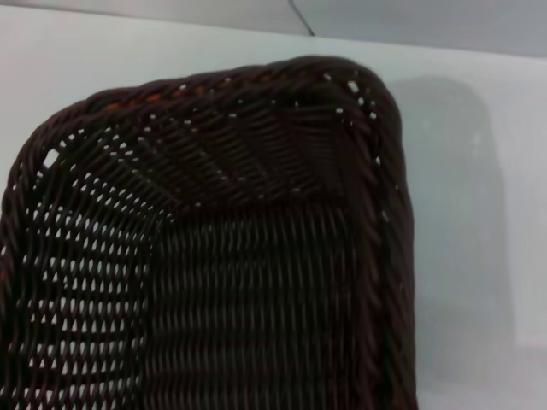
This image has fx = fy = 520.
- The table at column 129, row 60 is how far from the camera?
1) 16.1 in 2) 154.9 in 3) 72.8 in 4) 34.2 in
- 1) 16.1 in
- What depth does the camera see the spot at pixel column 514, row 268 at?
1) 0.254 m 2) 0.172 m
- 1) 0.254 m
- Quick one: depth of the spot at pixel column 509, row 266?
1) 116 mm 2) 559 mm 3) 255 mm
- 3) 255 mm
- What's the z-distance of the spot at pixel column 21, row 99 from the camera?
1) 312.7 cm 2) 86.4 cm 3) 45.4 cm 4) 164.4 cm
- 3) 45.4 cm
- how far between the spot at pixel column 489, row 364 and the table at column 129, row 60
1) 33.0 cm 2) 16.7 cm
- 1) 33.0 cm
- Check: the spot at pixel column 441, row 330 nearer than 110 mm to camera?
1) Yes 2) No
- 2) No
